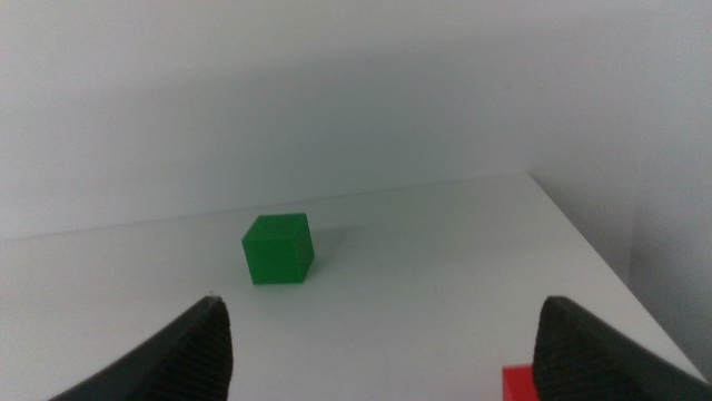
**is the camera less than 900 millimetres away from pixel (x=197, y=279)
Answer yes or no.**
Yes

**How far is it from pixel (x=625, y=241) over to pixel (x=590, y=246)? Roughly is fine. Say it as you would aloud.**
Two hundred sixty-six millimetres

**Distance of pixel (x=45, y=280) from the lens? Roughly is fine. Say it as you would aloud.**
Five hundred fifty-one millimetres

